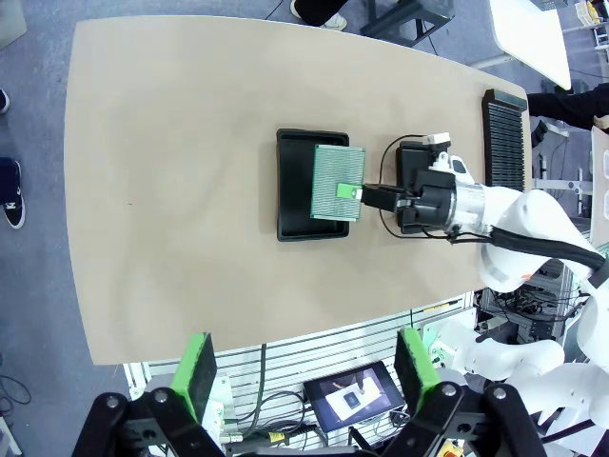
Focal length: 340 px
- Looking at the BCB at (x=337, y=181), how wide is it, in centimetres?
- 8.2 centimetres
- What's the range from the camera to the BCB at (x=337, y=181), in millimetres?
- 543 millimetres
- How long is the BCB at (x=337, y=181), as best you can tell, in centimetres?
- 12.1 centimetres
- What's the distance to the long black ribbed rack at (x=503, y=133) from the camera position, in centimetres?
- 79.6 centimetres
